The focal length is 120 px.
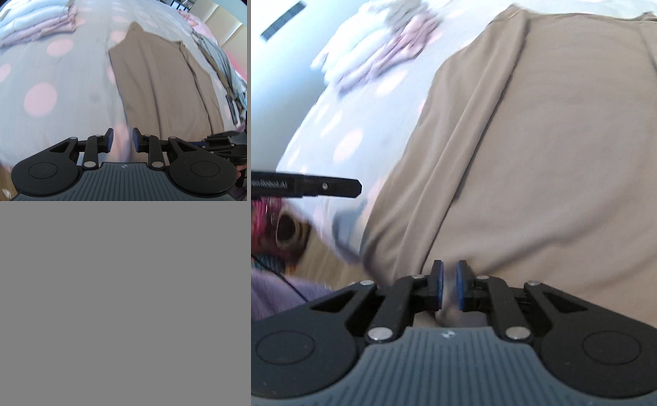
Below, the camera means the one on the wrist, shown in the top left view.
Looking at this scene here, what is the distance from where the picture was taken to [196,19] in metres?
0.977

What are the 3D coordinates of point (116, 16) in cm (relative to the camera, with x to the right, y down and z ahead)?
(-3.5, -37.5, 39.8)

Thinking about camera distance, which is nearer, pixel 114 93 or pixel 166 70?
pixel 114 93

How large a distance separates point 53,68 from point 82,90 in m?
0.091

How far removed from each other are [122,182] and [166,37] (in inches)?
21.78

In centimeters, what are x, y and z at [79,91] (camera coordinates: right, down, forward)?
(-8.7, -2.2, 21.1)

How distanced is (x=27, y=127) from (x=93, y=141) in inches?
6.44

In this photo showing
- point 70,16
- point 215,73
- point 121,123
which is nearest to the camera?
point 121,123

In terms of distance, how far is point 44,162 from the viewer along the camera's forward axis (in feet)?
0.162

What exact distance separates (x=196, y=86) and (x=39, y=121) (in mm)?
446

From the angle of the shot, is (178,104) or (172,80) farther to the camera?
(172,80)

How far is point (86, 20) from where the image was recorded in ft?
1.073

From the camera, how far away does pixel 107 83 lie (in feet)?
0.776

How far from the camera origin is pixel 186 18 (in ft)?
3.397

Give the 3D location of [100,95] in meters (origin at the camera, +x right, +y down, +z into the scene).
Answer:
(-0.046, -0.015, 0.221)

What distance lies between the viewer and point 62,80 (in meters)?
0.209

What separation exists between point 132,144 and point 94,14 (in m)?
0.491

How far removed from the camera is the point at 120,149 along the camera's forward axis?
188 mm

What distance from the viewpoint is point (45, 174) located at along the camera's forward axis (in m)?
0.040

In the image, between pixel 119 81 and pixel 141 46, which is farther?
pixel 141 46

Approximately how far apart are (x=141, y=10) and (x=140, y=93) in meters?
0.671

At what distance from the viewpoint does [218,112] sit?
316mm

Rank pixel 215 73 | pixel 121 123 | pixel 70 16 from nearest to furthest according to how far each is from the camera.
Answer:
pixel 121 123 < pixel 70 16 < pixel 215 73
